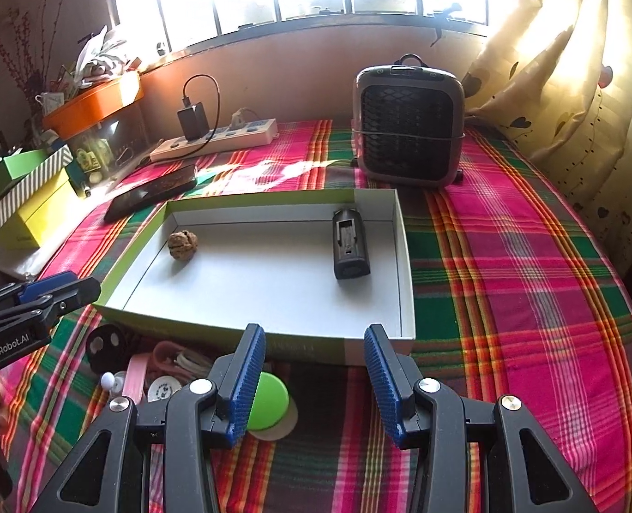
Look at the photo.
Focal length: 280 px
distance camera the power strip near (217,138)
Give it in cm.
44.9
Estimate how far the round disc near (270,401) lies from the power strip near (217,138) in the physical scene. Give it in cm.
45.2
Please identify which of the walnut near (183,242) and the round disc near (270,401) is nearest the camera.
round disc
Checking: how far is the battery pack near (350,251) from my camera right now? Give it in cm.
20.8
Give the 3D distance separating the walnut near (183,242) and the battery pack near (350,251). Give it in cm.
14.8
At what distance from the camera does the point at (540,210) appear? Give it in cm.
25.5
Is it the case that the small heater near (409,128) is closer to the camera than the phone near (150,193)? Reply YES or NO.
YES
